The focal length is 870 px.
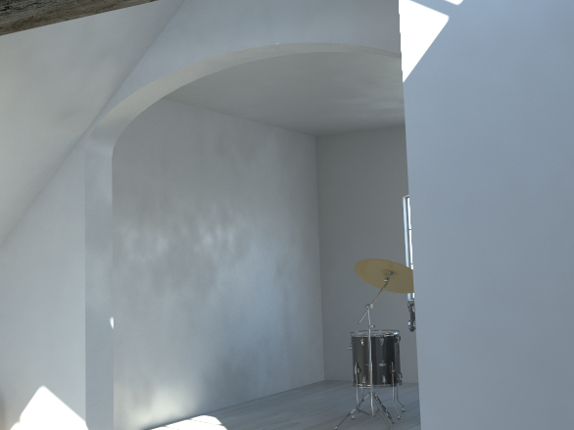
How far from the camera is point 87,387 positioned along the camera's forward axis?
5587 millimetres

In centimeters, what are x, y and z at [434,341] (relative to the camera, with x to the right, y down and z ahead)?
(52, 45, 310)

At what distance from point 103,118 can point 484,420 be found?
11.4ft

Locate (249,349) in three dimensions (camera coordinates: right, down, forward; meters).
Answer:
(-0.39, 1.38, 9.11)

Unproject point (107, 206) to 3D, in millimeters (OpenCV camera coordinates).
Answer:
(-1198, -61, 5831)

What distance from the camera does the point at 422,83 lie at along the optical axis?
10.4 ft

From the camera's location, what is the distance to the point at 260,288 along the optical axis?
9.37 meters

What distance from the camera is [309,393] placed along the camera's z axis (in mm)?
9425

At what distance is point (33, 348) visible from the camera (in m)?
5.81

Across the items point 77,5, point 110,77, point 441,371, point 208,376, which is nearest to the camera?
point 441,371

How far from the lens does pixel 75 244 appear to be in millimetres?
5667

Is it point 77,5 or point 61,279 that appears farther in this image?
point 61,279

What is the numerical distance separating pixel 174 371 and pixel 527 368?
5.47 m

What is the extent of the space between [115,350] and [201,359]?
123cm

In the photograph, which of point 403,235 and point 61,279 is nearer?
point 61,279

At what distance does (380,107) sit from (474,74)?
5.83 m

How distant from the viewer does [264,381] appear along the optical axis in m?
9.34

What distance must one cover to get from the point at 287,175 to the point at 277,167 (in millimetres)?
235

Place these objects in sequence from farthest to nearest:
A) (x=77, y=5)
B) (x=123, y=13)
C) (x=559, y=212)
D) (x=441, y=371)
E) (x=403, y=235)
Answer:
(x=403, y=235), (x=123, y=13), (x=77, y=5), (x=441, y=371), (x=559, y=212)

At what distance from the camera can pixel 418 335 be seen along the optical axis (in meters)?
3.13

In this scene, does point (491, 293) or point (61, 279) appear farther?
point (61, 279)

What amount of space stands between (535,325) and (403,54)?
1.08m

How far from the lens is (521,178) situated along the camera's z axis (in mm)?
2966
